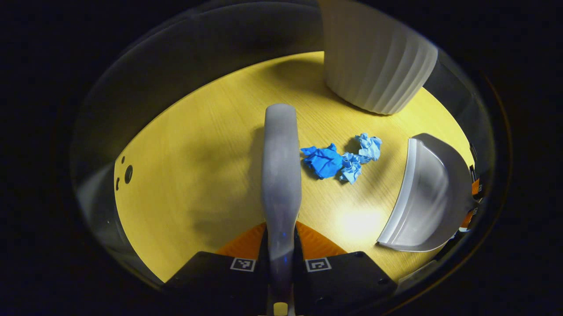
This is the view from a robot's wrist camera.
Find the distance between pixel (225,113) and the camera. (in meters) 0.230 m
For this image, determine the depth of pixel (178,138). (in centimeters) 21.9 cm
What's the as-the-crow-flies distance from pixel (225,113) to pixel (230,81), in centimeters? 12.7 cm
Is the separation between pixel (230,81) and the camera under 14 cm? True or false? false
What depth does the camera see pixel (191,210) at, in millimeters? 164 mm
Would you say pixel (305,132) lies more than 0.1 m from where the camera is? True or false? true
